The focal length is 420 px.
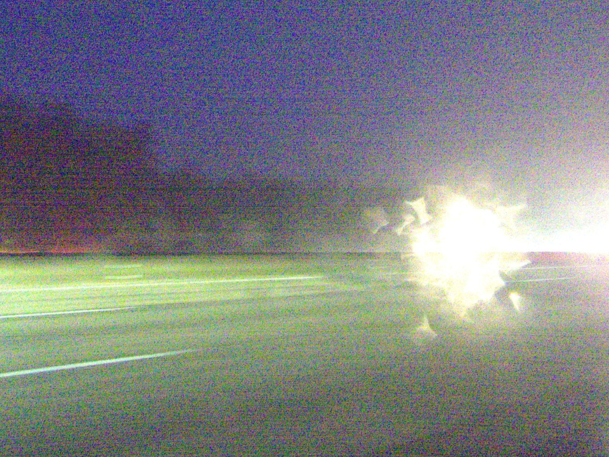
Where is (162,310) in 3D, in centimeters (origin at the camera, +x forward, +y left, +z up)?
(790, 274, -152)

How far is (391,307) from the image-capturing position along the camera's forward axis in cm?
891

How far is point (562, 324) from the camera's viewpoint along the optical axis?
24.4 feet

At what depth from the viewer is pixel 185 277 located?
1365cm

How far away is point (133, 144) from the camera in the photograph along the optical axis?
45338mm

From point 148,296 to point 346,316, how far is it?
4693mm

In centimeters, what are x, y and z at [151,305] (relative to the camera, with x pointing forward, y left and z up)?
(847, 316, -152)

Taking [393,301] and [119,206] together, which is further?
[119,206]

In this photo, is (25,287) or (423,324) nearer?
(423,324)

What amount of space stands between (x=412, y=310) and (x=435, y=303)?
120 centimetres

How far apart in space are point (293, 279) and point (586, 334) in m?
8.17

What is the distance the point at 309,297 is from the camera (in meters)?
10.0

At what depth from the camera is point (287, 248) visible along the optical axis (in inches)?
765

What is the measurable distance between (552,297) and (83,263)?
13.2 metres

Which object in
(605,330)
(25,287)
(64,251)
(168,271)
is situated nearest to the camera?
(605,330)

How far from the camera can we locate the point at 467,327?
23.3ft

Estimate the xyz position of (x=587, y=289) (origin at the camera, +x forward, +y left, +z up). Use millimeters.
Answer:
(12313, -8163, -1697)

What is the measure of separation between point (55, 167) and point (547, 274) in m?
41.4

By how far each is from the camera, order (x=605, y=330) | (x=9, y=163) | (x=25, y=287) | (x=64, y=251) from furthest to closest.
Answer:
1. (x=9, y=163)
2. (x=64, y=251)
3. (x=25, y=287)
4. (x=605, y=330)

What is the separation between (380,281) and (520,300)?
4732mm

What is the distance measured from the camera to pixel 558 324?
7529mm

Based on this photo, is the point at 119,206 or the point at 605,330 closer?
the point at 605,330

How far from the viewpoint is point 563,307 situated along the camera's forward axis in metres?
9.29
